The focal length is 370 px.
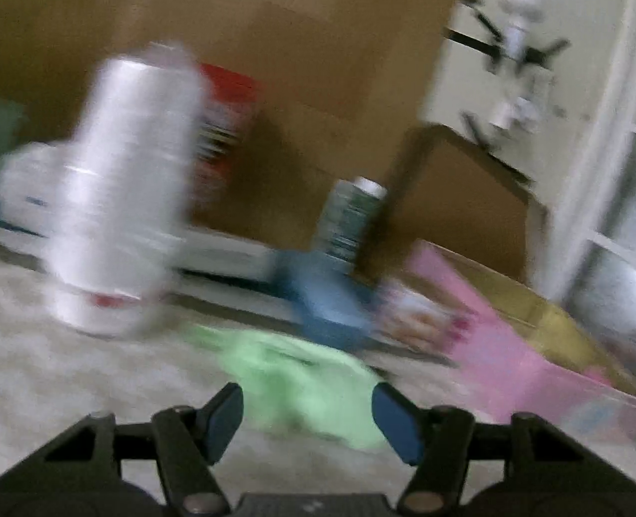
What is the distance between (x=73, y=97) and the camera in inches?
14.39

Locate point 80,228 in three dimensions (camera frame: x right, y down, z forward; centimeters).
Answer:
(-12.2, -1.8, 16.2)

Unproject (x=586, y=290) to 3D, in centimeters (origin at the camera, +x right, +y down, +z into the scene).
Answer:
(53.5, 4.8, 59.2)

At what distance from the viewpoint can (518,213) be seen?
0.575 meters

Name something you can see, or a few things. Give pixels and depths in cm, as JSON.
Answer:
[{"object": "blue case", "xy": [329, 301], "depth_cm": 28.2}, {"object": "crumpled green cloth", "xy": [304, 386], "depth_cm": 18.8}, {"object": "small carton", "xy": [349, 220], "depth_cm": 47.0}, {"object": "white plastic-wrapped container", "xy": [124, 195], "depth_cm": 16.4}]

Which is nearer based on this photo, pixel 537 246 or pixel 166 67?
pixel 166 67

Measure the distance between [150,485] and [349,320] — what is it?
177 millimetres

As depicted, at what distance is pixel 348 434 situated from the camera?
0.594ft

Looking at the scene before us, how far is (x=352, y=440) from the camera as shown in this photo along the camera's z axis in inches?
7.11

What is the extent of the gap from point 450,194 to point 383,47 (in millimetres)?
245

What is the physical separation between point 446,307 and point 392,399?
22.6 centimetres

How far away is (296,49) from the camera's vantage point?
42.1cm

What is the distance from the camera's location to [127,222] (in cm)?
16.9

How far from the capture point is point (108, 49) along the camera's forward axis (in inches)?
14.02

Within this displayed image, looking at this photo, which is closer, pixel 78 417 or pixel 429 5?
pixel 78 417

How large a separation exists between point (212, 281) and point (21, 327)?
16.1cm

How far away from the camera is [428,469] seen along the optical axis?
0.208 ft

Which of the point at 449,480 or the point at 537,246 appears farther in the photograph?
the point at 537,246
